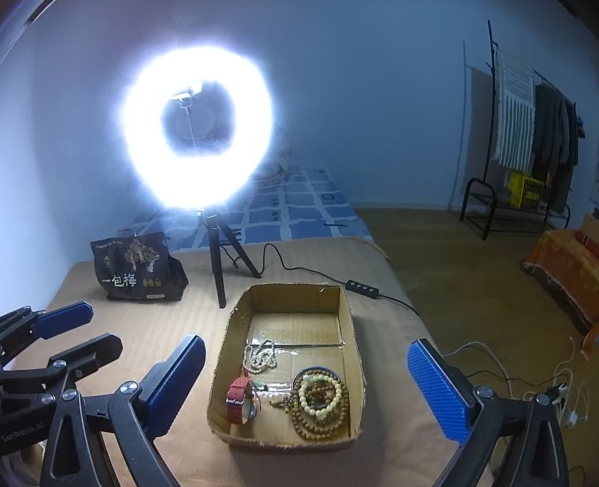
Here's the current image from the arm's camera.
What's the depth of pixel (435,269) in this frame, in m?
1.118m
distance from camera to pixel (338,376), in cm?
31.0cm
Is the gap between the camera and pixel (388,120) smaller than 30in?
No
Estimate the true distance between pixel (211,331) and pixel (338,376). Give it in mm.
235mm
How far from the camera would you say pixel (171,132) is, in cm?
36.6cm
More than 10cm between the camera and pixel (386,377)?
Yes
